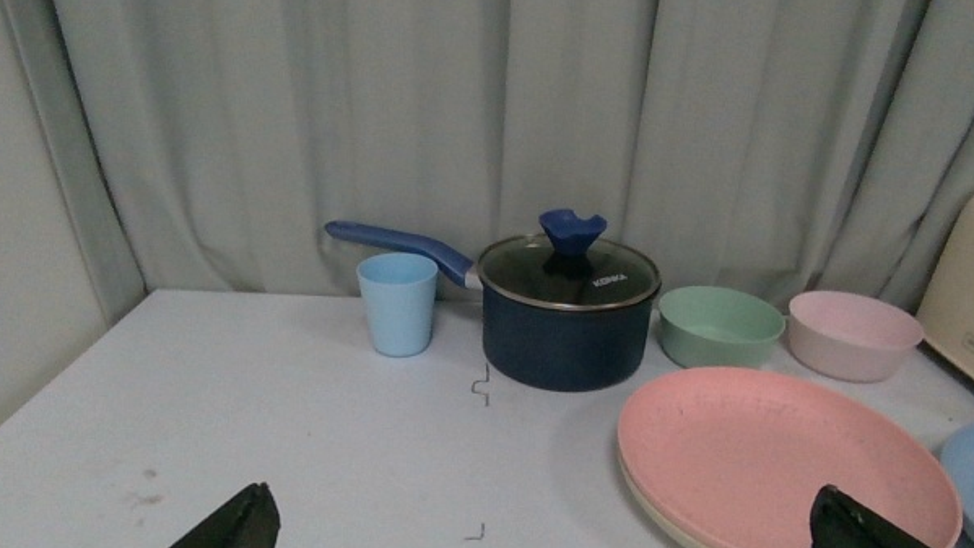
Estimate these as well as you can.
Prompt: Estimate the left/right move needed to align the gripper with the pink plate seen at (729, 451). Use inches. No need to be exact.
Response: 8 right

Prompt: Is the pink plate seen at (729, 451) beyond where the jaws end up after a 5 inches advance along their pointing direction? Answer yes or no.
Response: yes

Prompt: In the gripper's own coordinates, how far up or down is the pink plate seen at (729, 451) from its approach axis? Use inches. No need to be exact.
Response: 10 down

